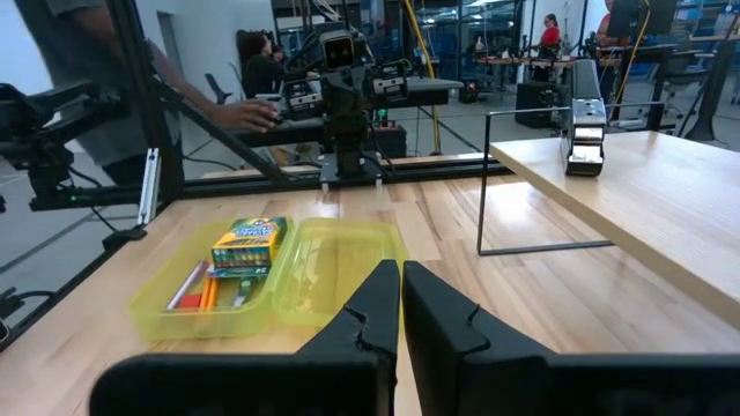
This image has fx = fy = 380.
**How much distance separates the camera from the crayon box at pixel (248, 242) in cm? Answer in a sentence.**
The camera is separated from the crayon box at pixel (248, 242) by 46.1 centimetres.

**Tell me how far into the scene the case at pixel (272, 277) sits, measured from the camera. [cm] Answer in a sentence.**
The case at pixel (272, 277) is at a depth of 40.1 centimetres.

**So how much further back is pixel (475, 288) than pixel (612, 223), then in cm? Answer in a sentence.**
Seen from the camera, pixel (475, 288) lies further off than pixel (612, 223) by about 19.2 centimetres.

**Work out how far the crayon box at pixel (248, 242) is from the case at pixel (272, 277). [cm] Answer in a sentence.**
The 3D distance between the crayon box at pixel (248, 242) and the case at pixel (272, 277) comes to 8.2 centimetres.

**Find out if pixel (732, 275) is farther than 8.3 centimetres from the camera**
Yep

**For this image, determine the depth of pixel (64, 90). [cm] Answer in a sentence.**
Pixel (64, 90) lies at roughly 68.5 centimetres from the camera.

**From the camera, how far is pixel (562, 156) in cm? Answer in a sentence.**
The picture puts pixel (562, 156) at a depth of 36.6 centimetres.

